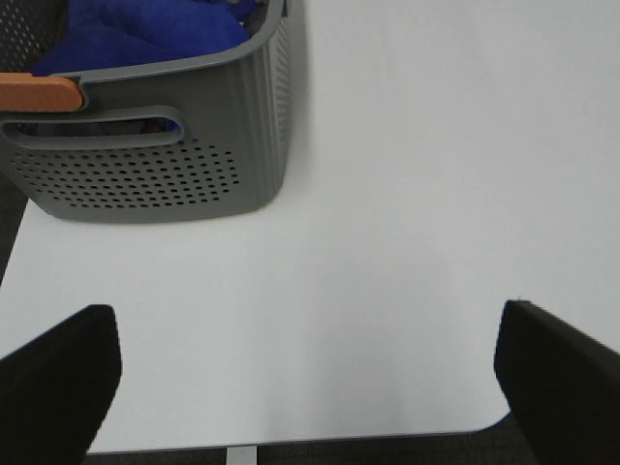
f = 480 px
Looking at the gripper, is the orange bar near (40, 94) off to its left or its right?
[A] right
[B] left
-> [B]
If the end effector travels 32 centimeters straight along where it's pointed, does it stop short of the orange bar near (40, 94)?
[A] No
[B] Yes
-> [A]
